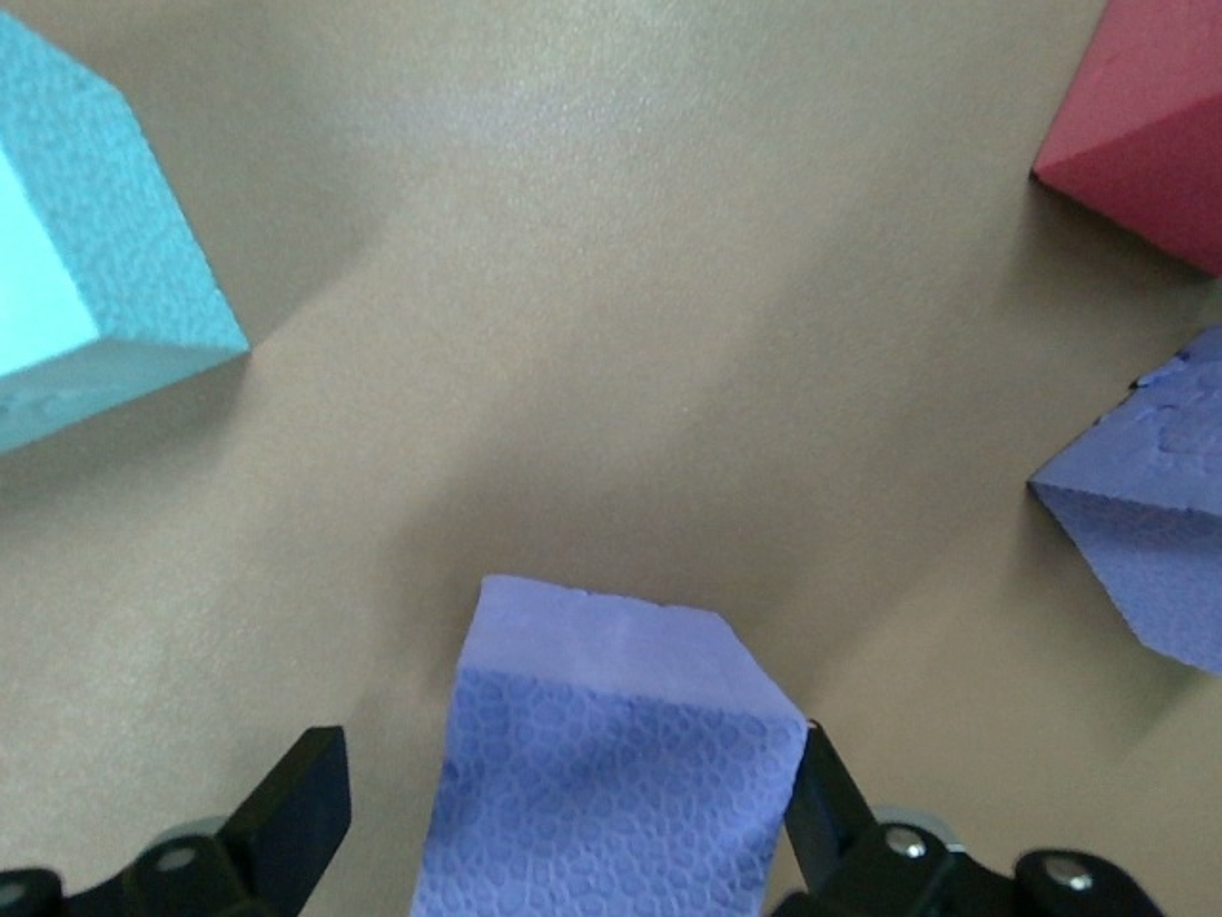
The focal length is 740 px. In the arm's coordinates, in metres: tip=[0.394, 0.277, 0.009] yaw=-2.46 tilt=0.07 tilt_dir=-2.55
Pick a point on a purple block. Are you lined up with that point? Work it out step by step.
Purple block: pixel (602, 765)
Where the gripper would land: (566, 730)
Error right in the picture: about 0.005 m
Error up in the picture: about 0.018 m, ignoring height (the point only appears below the landing spot because of the viewpoint)
Picture right, in the arm's axes = (cos(yaw), sin(yaw)) = (cos(-2.46), sin(-2.46)) = (-0.777, -0.630)
Picture up, in the arm's axes = (-sin(yaw), cos(yaw)) = (0.630, -0.777)
Move = error right * picture right + error up * picture up = 0.005 * (-0.777, -0.630) + 0.018 * (0.630, -0.777) = (0.007, -0.017) m
Target = tip + move = (0.394, 0.277) + (0.007, -0.017) = (0.401, 0.260) m
Distance to move = sqrt(0.007^2 + (-0.017)^2) = 0.018 m
Lined up (within 0.02 m)? 0.018 < 0.02, so yes
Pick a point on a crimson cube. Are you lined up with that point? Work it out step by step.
Crimson cube: pixel (1146, 134)
Where the gripper would land: (566, 730)
Error right in the picture: about 0.117 m
Error up in the picture: about 0.124 m
Picture right, in the arm's axes = (cos(yaw), sin(yaw)) = (cos(-2.46), sin(-2.46)) = (-0.777, -0.630)
Picture up, in the arm's axes = (-sin(yaw), cos(yaw)) = (0.630, -0.777)
Move = error right * picture right + error up * picture up = 0.117 * (-0.777, -0.630) + 0.124 * (0.630, -0.777) = (-0.013, -0.170) m
Target = tip + move = (0.394, 0.277) + (-0.013, -0.170) = (0.381, 0.107) m
Distance to move = sqrt((-0.013)^2 + (-0.170)^2) = 0.170 m
Lined up (within 0.02 m)? 0.170 >= 0.02, so no
